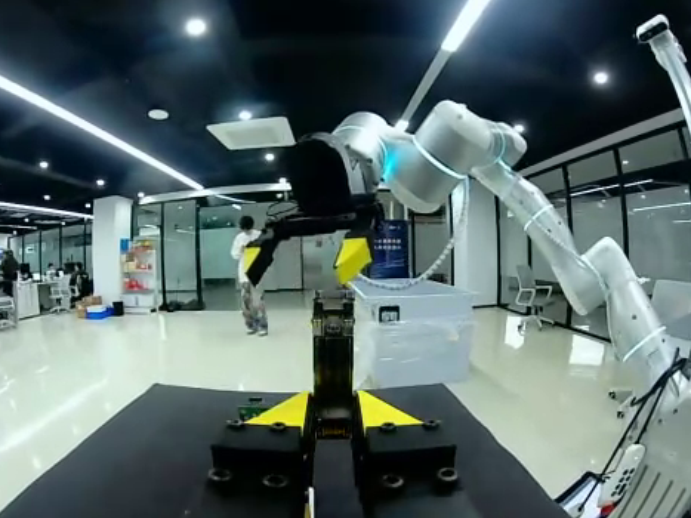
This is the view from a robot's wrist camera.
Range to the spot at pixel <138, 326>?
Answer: Its depth is about 164.1 inches.
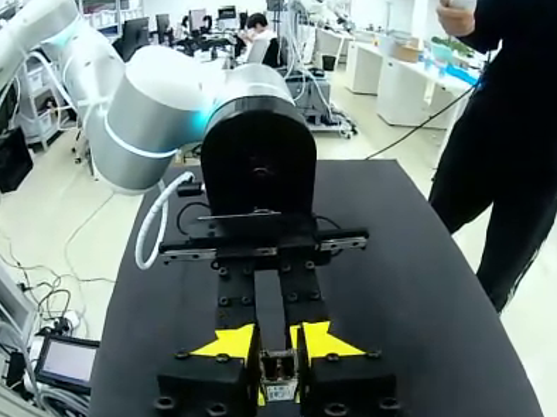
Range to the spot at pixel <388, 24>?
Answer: Its depth is about 203.8 inches.
